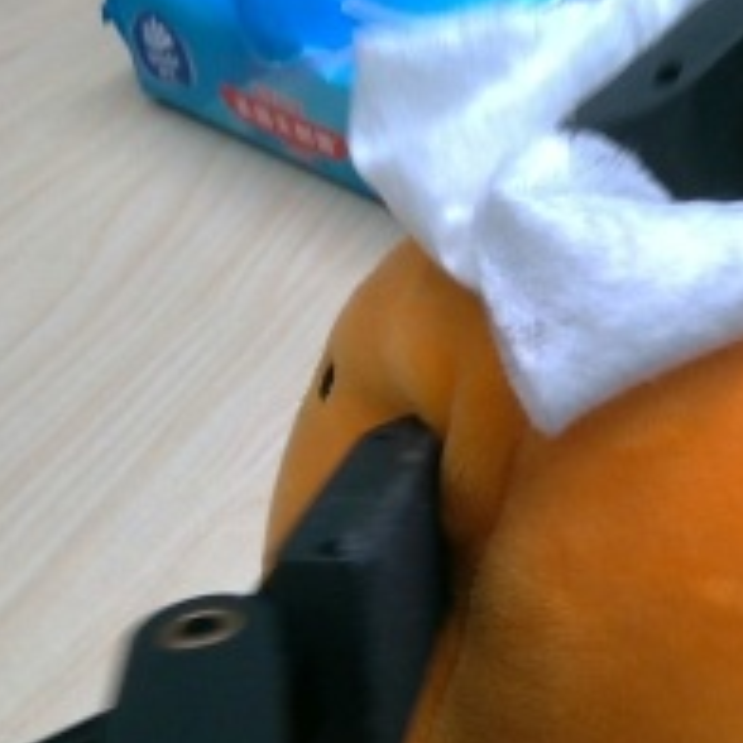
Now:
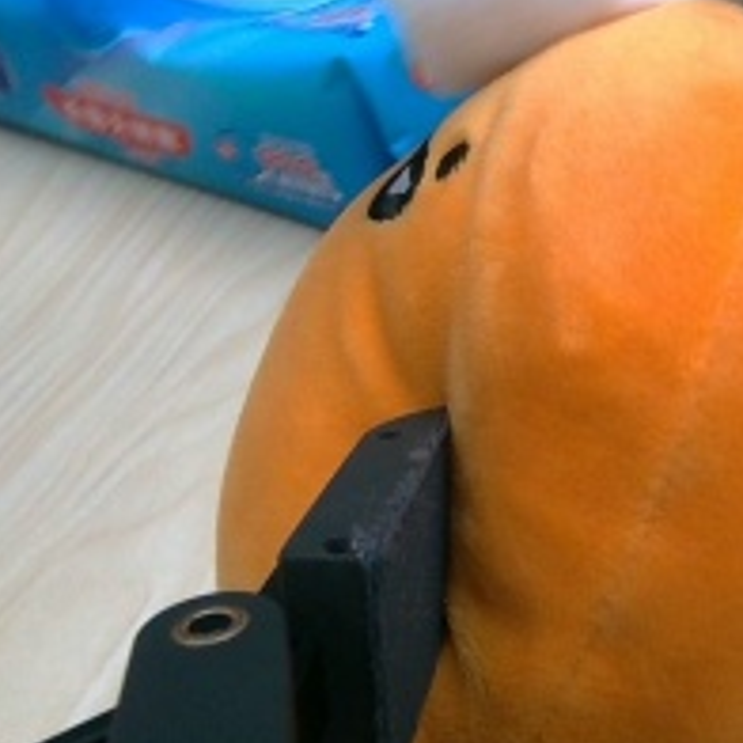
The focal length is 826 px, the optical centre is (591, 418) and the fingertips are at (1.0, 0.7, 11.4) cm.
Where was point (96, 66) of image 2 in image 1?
[275, 76]
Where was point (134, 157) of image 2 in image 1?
[292, 153]
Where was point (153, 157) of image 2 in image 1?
[310, 156]
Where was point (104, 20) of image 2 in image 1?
[286, 37]
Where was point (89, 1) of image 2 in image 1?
[275, 19]
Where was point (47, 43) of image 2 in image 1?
[232, 50]
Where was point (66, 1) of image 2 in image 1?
[255, 17]
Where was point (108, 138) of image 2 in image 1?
[271, 135]
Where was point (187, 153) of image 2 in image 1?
[342, 157]
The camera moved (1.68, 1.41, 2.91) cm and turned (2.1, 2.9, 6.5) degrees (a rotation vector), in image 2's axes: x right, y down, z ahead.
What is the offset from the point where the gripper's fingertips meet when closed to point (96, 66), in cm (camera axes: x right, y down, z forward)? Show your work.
Match in image 1: (275, 76)
Lens distortion: small
With the camera's turn undone = (275, 76) rotated by (-2.1, -2.9, -6.5) degrees = (195, 144)
Shift in x = 195 - 96 = 99 px
Pixels from centre = 195 - 591 = -396 px
Depth = (focal length * move right - pixels from centre * move ahead) / shift = (826 * 1.68 - (-396) * 2.91) / 99 = (1387.68 - (-1152.36)) / 99 = 2540.04 / 99 = 25.7 cm
Right of the camera ~ -15.6 cm
Down from the camera ~ -11.1 cm
Offset = (right, down, depth) - fingertips = (-15.6, -11.1, 25.7) - (1.0, 0.7, 11.4) = (-16.6, -11.8, 14.3) cm
Between the fingers? no
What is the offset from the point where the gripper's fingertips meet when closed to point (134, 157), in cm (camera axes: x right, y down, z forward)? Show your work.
Match in image 1: (292, 153)
Lens distortion: small
With the camera's turn undone = (292, 153) rotated by (-2.1, -2.9, -6.5) degrees = (220, 219)
Shift in x = 220 - 134 = 86 px
Pixels from centre = 220 - 591 = -371 px
Depth = (focal length * move right - pixels from centre * move ahead) / shift = (826 * 1.68 - (-371) * 2.91) / 86 = (1387.68 - (-1079.61)) / 86 = 2467.29 / 86 = 28.7 cm
Right of the camera ~ -16.0 cm
Down from the camera ~ -9.2 cm
Offset = (right, down, depth) - fingertips = (-16.0, -9.2, 28.7) - (1.0, 0.7, 11.4) = (-17.0, -9.9, 17.3) cm
Between the fingers? no
